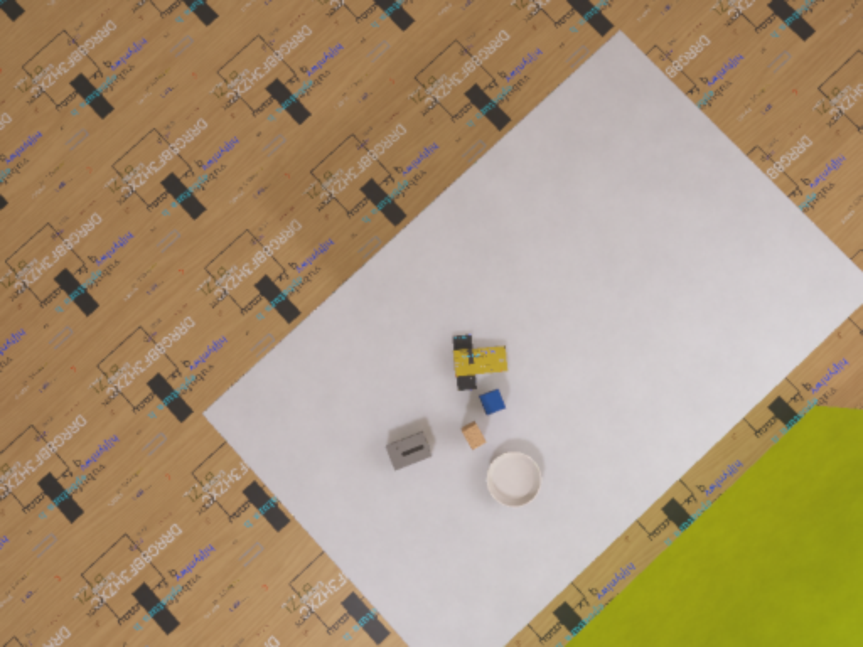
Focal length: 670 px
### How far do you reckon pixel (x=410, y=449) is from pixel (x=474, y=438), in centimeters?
12 cm.

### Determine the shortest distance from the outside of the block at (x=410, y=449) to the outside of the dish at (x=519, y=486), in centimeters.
10 cm.

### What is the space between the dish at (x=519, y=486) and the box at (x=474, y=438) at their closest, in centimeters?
4 cm.

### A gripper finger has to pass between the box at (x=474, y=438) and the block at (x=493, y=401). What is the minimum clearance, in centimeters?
2 cm.

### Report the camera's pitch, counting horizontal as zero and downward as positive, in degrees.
85 deg.

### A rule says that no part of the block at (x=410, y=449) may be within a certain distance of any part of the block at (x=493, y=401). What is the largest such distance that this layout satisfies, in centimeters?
11 cm.

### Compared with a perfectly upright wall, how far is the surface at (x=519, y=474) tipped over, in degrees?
90 deg.

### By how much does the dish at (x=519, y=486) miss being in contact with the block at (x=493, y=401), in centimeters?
7 cm.

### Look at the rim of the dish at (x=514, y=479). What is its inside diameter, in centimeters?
9 cm.

